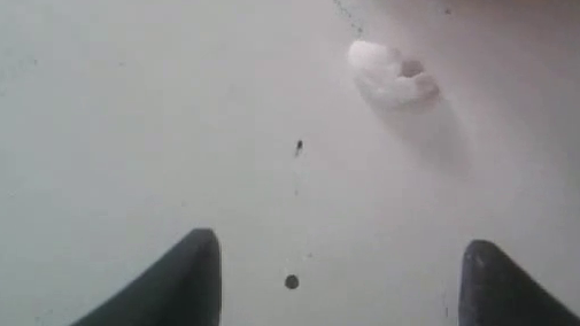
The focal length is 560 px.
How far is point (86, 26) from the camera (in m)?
0.171
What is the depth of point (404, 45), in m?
0.181
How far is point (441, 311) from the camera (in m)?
0.178
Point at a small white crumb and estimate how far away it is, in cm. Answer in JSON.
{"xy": [391, 79], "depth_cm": 17.9}
